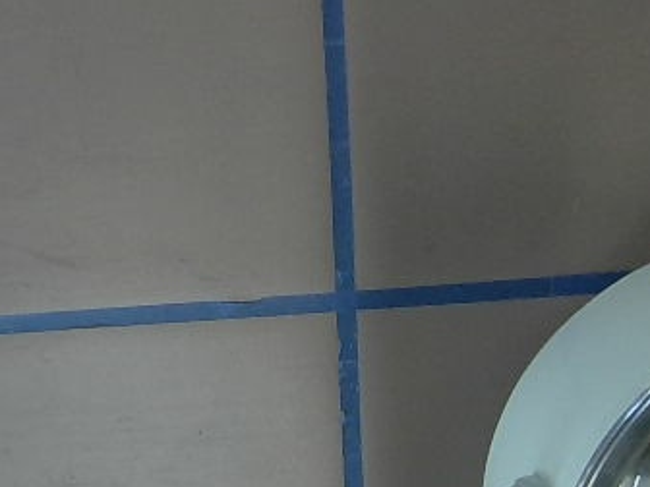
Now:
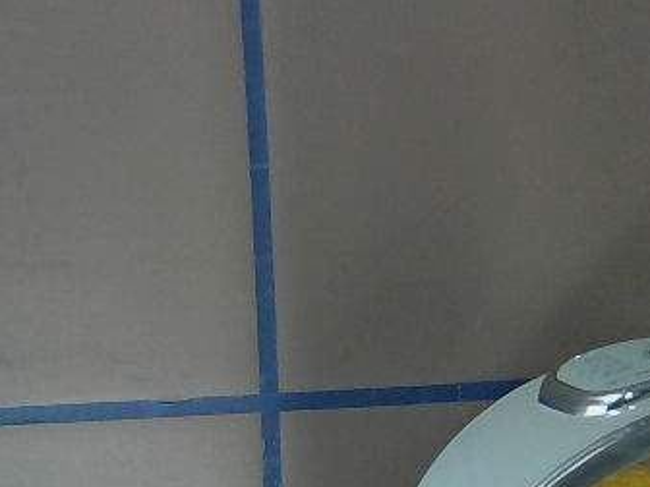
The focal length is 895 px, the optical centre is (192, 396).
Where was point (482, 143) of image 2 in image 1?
[586, 5]
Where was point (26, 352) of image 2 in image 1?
[89, 252]
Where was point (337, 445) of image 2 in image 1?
[419, 344]
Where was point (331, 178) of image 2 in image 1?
[416, 51]
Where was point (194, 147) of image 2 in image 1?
[264, 22]
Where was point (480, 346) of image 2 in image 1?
[578, 234]
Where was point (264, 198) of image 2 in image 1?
[341, 75]
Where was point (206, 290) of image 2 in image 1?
[278, 180]
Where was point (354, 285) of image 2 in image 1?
[440, 169]
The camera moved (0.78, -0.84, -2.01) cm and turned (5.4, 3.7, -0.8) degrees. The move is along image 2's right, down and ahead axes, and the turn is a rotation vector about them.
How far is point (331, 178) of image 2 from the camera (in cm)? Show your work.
In image 1: (416, 51)
Lens distortion: small
Without the rotation = (416, 51) rotated by (-5.4, -3.7, 0.8) degrees = (354, 151)
Shift in y = 151 - 178 = -27 px
Pixels from centre = 151 - 396 = -245 px
Depth = (focal length * move down - pixels from centre * move ahead) / shift = (895 * (-0.84) - (-245) * (-2.01)) / (-27) = (-751.8 - 492.45) / (-27) = -1244.25 / (-27) = 46.1 cm
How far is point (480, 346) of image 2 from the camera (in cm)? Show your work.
In image 1: (578, 234)
Lens distortion: small
Without the rotation = (578, 234) rotated by (-5.4, -3.7, 0.8) degrees = (509, 328)
Shift in x = 509 - 480 = 29 px
Pixels from centre = 509 - 192 = 317 px
Depth = (focal length * move right - pixels from centre * move ahead) / shift = (895 * 0.78 - 317 * (-2.01)) / 29 = (698.1 - (-637.17)) / 29 = 1335.27 / 29 = 46.0 cm
